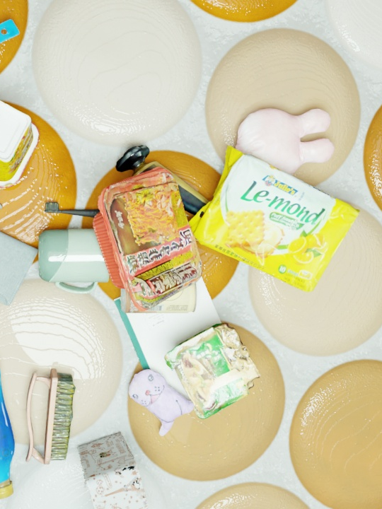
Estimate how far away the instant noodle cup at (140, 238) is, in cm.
96.4
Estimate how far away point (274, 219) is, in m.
0.999
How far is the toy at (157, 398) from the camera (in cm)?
104.1
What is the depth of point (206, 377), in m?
0.960
